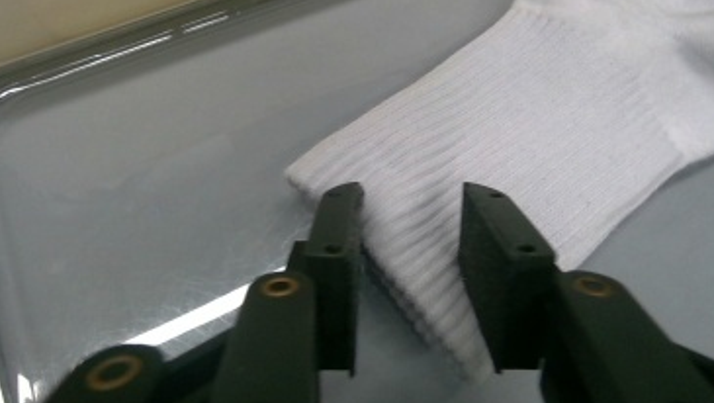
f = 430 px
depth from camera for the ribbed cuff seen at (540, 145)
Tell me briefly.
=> The z-distance from the camera to the ribbed cuff seen at (540, 145) is 123 mm.
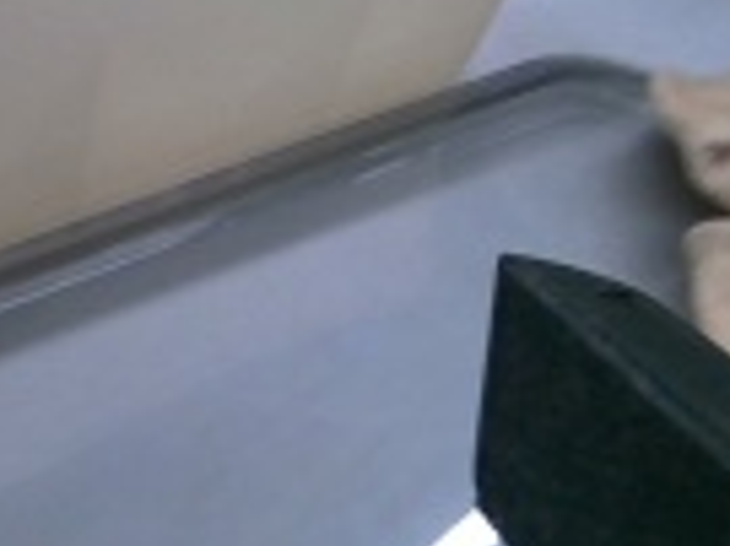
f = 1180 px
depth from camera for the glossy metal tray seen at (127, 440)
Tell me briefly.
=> The z-distance from the camera to the glossy metal tray seen at (127, 440) is 196 mm.
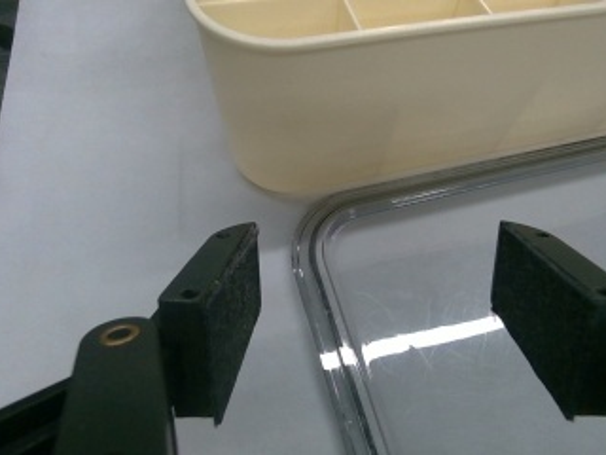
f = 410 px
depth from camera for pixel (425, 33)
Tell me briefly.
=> The z-distance from the camera to pixel (425, 33) is 111 mm.
